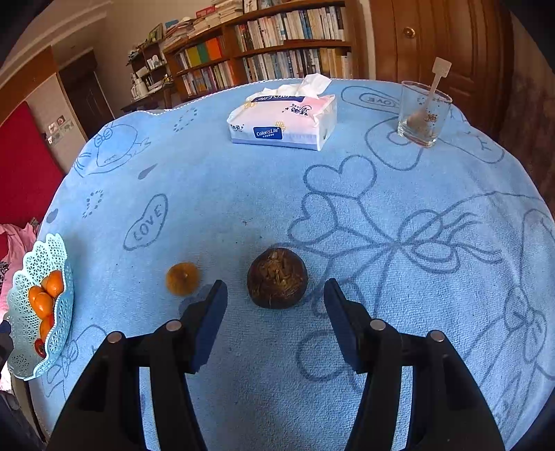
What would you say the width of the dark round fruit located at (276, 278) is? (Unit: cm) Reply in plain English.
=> The real width of the dark round fruit located at (276, 278) is roughly 3.9 centimeters.
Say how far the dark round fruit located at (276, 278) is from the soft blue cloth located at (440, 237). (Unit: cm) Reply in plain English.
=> A string stretched from the dark round fruit located at (276, 278) to the soft blue cloth located at (440, 237) would measure 14.0 centimeters.
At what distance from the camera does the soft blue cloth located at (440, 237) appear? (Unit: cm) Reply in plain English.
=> The depth of the soft blue cloth located at (440, 237) is 14.0 centimeters.
